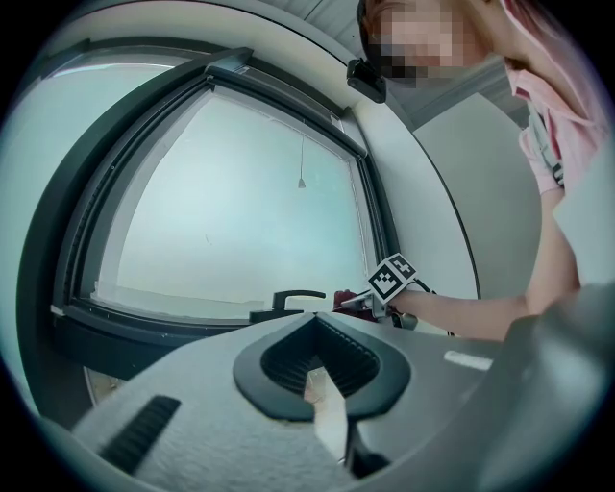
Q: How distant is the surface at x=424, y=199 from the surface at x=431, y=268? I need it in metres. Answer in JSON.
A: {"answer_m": 0.276}
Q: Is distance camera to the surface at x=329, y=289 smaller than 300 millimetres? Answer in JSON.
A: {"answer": false}
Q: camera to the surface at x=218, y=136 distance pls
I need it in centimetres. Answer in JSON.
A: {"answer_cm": 33.7}
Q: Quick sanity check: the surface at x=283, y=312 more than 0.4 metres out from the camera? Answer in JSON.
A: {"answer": false}
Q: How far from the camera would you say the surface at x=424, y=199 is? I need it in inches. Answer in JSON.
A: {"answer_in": 19.0}
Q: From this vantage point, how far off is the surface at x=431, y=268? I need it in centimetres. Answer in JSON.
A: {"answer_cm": 43.0}
